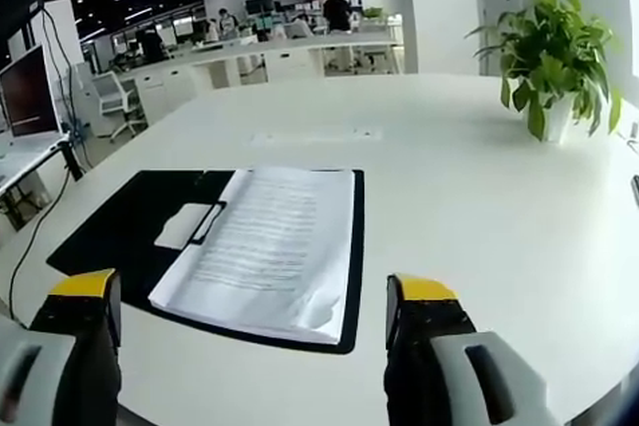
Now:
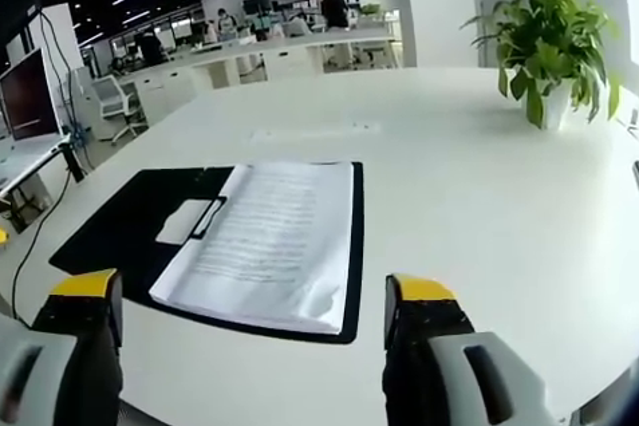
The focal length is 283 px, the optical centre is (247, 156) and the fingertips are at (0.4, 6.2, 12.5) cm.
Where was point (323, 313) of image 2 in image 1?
[322, 324]
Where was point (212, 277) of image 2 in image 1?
[211, 285]
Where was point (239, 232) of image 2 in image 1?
[238, 239]
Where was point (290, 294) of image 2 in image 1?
[289, 303]
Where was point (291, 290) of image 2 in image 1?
[291, 299]
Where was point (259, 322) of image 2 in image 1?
[258, 330]
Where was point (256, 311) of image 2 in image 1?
[256, 320]
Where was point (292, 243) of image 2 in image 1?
[293, 251]
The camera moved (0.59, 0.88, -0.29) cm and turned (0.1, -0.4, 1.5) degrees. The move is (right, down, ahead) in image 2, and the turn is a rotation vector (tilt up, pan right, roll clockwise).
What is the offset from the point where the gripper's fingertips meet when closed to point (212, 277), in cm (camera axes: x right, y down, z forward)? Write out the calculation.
Same point in image 1: (211, 285)
Lens distortion: small
Corrected for the turn = (211, 285) rotated by (-0.1, 0.4, -1.5) degrees = (216, 286)
Shift in y = 286 - 277 = 9 px, too small to triangulate
Depth ≈ 29.8 cm
Right of the camera ≈ -4.0 cm
Down from the camera ≈ 13.8 cm
From the fingertips = (right, down, depth) - fingertips = (-4.0, 13.8, 29.8) - (0.4, 6.2, 12.5) = (-4.4, 7.6, 17.3) cm
Between the fingers? no
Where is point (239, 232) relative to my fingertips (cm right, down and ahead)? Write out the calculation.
Same point in image 1: (238, 239)
Lens distortion: small
Corrected for the turn = (238, 239) rotated by (-0.1, 0.4, -1.5) degrees = (242, 240)
Shift in y = 240 - 232 = 8 px, too small to triangulate
Depth ≈ 36.0 cm
Right of the camera ≈ -1.1 cm
Down from the camera ≈ 10.0 cm
From the fingertips = (right, down, depth) - fingertips = (-1.1, 10.0, 36.0) - (0.4, 6.2, 12.5) = (-1.5, 3.8, 23.5) cm
Between the fingers? no
